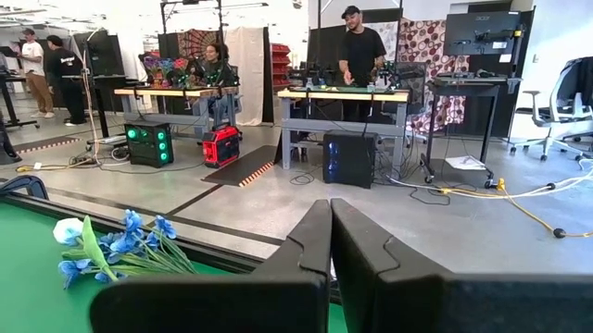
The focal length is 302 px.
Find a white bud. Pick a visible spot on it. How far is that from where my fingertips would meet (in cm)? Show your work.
Where the fingertips would meet: pixel (324, 216), depth ≈ 10.9 cm
White bud: pixel (68, 230), depth ≈ 40.4 cm
Forward = object depth - fingertip depth = 40.4 - 10.9 = 29.5 cm
Right of the fingertips ≈ -31.9 cm
Down from the fingertips ≈ 7.1 cm
Total distance = sqrt(forward^2 + right^2 + down^2) = sqrt(29.5^2 + (-31.9)^2 + 7.1^2) = 44.0 cm
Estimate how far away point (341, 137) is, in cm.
264.6
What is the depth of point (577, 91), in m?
3.456
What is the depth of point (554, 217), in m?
2.178
